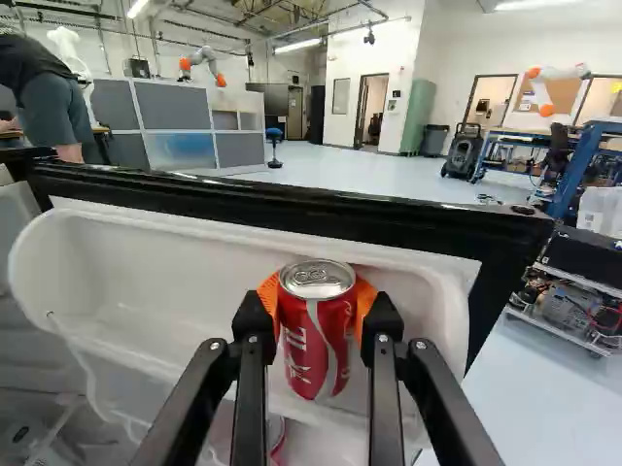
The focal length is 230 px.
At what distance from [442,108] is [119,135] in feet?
24.030

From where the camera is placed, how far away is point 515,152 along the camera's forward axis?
4102 millimetres

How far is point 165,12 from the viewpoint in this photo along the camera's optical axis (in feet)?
19.585

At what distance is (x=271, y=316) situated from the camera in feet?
0.451

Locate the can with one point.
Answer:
(303, 341)

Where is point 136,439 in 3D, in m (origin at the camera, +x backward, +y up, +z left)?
(-0.372, -0.326, 0.305)

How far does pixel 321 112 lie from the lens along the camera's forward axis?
7696mm

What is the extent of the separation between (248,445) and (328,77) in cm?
914.1

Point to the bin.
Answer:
[155, 267]

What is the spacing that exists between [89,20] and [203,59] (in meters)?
5.226

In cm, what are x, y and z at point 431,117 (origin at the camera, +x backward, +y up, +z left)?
(-667.9, 360.4, -320.9)

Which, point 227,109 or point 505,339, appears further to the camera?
point 227,109

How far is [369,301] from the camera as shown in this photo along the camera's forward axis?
157mm

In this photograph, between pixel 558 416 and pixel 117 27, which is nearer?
pixel 558 416

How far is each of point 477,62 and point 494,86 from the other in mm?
736

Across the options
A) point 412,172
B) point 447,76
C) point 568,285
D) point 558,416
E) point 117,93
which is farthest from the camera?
point 447,76

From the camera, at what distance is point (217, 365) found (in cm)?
11.3

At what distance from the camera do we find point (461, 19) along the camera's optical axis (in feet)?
18.270

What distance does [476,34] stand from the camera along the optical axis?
5512mm
